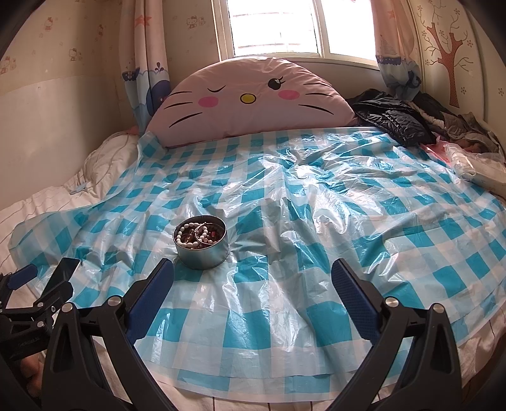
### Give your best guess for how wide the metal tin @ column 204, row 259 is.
8.9 centimeters

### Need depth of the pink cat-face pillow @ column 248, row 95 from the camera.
82.3 centimeters

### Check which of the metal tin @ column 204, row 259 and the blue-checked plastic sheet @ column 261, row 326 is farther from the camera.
the metal tin

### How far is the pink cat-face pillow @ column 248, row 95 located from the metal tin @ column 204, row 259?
80.5 centimeters

